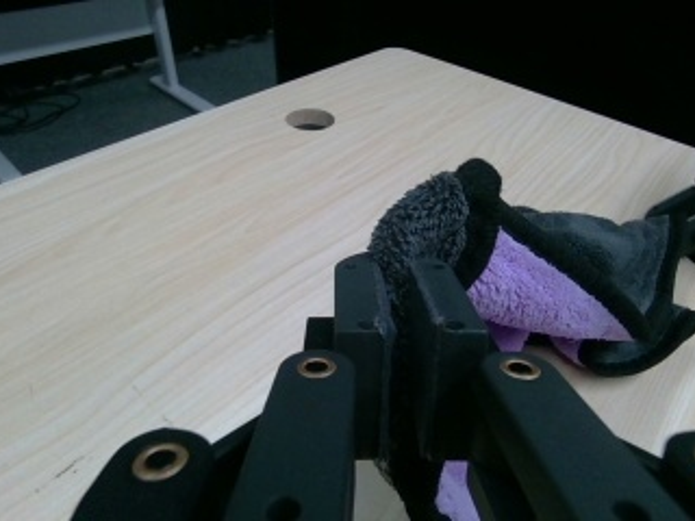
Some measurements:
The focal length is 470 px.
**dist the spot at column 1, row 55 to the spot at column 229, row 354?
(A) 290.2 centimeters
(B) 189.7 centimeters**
(B) 189.7 centimeters

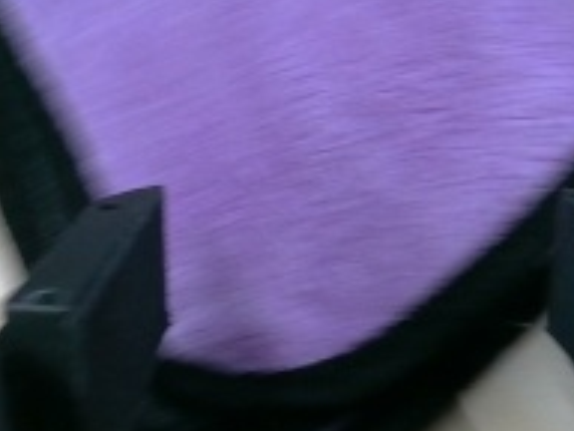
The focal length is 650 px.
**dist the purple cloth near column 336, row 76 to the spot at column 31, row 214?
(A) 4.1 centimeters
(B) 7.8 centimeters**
(B) 7.8 centimeters

